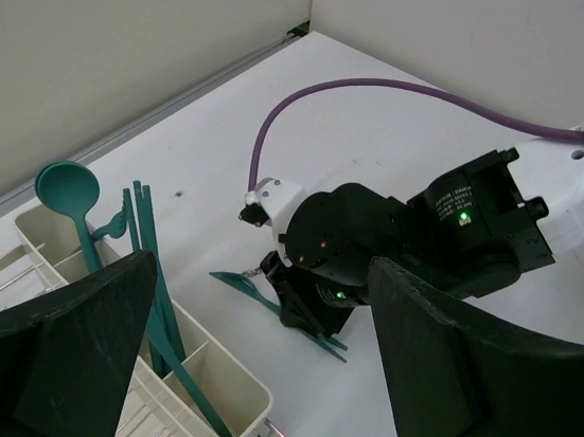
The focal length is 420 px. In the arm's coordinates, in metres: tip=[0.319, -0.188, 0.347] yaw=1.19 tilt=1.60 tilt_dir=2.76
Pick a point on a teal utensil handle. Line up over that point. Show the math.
Teal utensil handle: at (157, 334)
Spot straight below the gripper: (256, 408)
Offset right in the image ≈ -0.069 m
Offset up in the image ≈ 0.040 m
Image right, in the arm's axes = (cos(yaw), sin(yaw)) = (cos(1.19), sin(1.19)) = (0.372, 0.928)
Image up, in the arm's axes = (-sin(yaw), cos(yaw)) = (-0.928, 0.372)
Move = offset right · image right + offset up · image up = -0.069 · (0.372, 0.928) + 0.040 · (-0.928, 0.372) = (-0.063, -0.049) m
Target = tip + move = (0.319, -0.188) + (-0.063, -0.049) = (0.256, -0.237) m
Distance to move = √((-0.063)² + (-0.049)²) = 0.080 m
Lined up to begin with (within 0.02 m)? 0.080 ≥ 0.02, so no
